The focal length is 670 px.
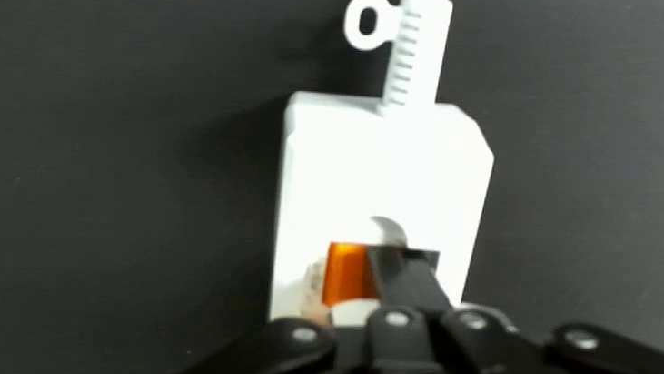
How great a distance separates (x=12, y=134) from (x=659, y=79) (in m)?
0.19

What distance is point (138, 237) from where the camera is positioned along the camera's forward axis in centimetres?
20.8

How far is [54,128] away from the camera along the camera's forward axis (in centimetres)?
19.3

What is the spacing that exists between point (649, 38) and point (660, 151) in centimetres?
3.4

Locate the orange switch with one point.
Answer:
(343, 274)

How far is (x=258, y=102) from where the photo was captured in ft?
0.63

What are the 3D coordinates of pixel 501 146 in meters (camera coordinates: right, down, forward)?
(0.049, -0.012, 0.201)

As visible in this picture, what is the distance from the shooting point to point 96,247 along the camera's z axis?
8.22 inches

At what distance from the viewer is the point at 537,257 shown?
0.22 metres

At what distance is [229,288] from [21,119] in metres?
0.08

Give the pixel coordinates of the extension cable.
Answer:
(365, 171)

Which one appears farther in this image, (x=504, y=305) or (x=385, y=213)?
(x=504, y=305)

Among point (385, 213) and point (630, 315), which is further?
point (630, 315)

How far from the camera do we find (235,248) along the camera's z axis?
211 mm

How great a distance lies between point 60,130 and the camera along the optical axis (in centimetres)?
19.3

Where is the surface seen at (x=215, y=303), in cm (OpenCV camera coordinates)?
(-3.9, 3.9, 21.8)

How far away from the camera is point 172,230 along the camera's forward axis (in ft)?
0.68

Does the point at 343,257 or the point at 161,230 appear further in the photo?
the point at 161,230

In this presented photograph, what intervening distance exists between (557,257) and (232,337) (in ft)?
0.36
